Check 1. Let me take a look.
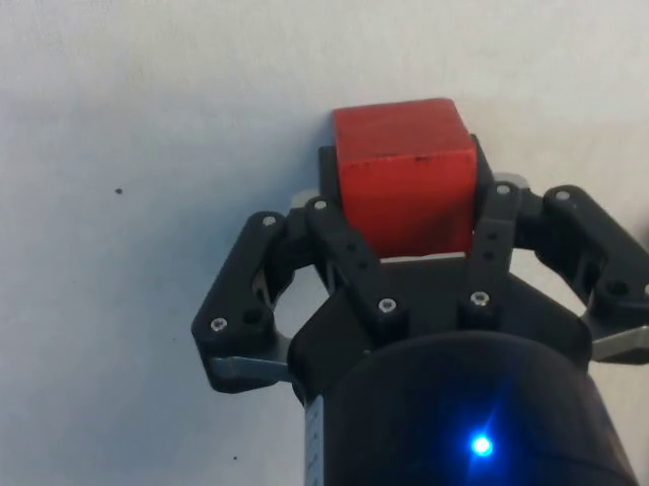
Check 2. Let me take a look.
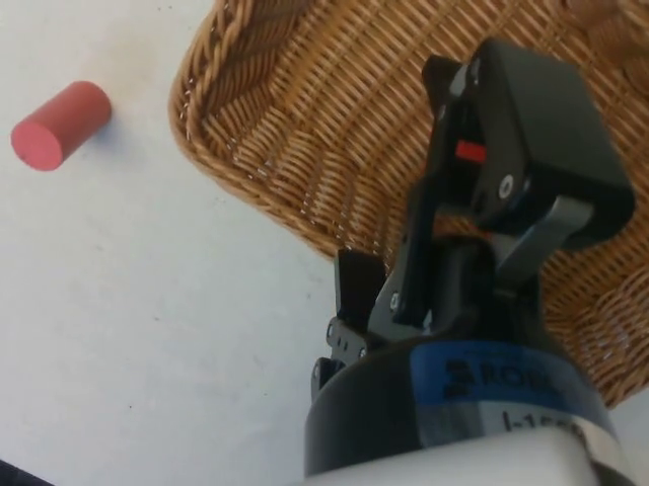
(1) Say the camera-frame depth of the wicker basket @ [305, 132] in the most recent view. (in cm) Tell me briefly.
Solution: Close to 34.4 cm.
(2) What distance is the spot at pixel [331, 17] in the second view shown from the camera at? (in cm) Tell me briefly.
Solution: Somewhere near 31.0 cm.
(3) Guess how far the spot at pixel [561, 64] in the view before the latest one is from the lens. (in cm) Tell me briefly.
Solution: Around 25.3 cm.
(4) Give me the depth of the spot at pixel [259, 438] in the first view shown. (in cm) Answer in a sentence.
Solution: It's 36.2 cm away.
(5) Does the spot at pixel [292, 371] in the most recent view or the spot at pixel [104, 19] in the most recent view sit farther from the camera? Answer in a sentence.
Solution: The spot at pixel [292, 371] in the most recent view is deeper.
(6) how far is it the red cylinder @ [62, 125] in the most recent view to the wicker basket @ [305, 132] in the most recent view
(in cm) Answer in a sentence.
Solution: I get 12.8 cm.
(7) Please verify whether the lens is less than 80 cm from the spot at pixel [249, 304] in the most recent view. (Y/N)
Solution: Y.
